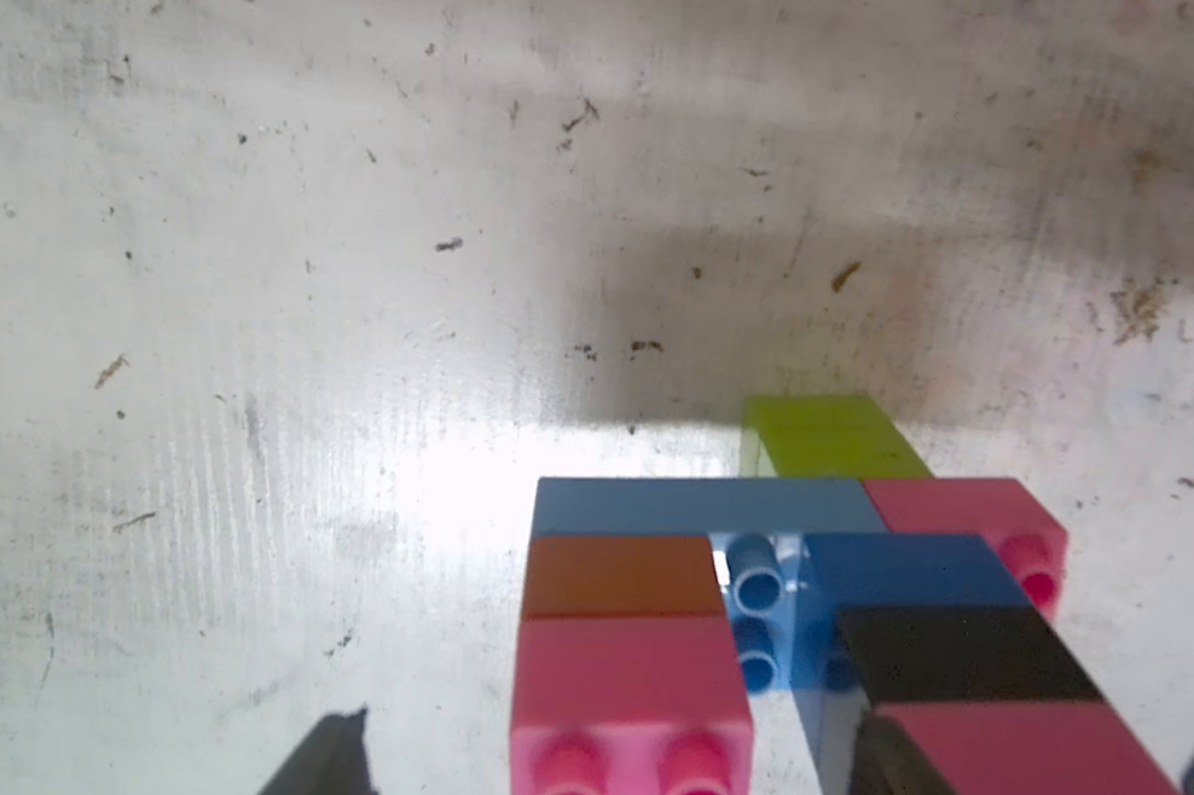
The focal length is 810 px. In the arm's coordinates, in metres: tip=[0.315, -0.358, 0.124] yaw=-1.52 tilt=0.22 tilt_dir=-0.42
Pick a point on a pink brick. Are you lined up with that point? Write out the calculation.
Pink brick: pixel (627, 746)
Going straight down, the gripper lands at: (600, 684)
Gap right in the image ~ 0.003 m
Gap up in the image ~ -0.004 m
Image right, in the arm's axes = (cos(yaw), sin(yaw)) = (cos(-1.52), sin(-1.52)) = (0.051, -0.999)
Image up, in the arm's axes = (-sin(yaw), cos(yaw)) = (0.999, 0.051)
Move = gap right * image right + gap up * image up = 0.003 * (0.051, -0.999) + (-0.004) * (0.999, 0.051) = (-0.004, -0.003) m
New position = tip + move = (0.315, -0.358) + (-0.004, -0.003) = (0.311, -0.361) m
Length of the move = sqrt((-0.004)**2 + (-0.003)**2) = 0.005 m
Lined up (within 0.02 m)? 0.005 < 0.02, so yes
